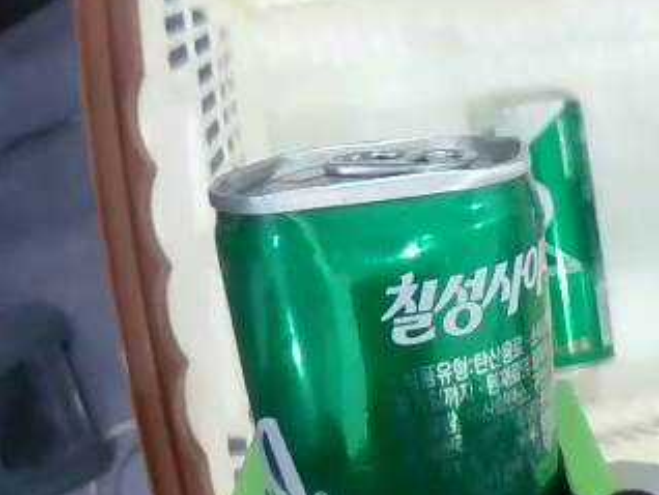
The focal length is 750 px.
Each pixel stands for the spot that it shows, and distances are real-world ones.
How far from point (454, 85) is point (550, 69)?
0.05 meters

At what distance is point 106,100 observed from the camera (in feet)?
0.65

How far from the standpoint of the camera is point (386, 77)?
0.39 m

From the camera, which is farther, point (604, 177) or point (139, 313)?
point (604, 177)

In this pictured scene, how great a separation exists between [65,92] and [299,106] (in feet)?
3.22

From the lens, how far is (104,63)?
19.8cm

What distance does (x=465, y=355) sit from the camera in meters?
0.10

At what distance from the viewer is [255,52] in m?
0.40

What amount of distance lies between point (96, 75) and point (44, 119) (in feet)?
3.79

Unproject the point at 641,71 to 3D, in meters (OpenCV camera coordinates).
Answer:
(0.171, -0.097, 0.381)

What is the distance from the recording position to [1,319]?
124.5 cm

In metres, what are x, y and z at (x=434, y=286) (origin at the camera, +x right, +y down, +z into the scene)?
(0.014, 0.005, 0.099)

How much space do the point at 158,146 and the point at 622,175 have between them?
0.27 meters

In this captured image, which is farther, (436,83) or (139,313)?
(436,83)

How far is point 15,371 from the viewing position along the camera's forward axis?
3.987 ft

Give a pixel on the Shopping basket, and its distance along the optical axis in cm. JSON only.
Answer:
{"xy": [119, 127], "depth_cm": 19.8}

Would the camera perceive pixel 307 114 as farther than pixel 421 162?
Yes

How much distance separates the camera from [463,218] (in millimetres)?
99

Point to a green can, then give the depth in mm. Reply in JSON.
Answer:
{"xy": [398, 392], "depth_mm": 102}
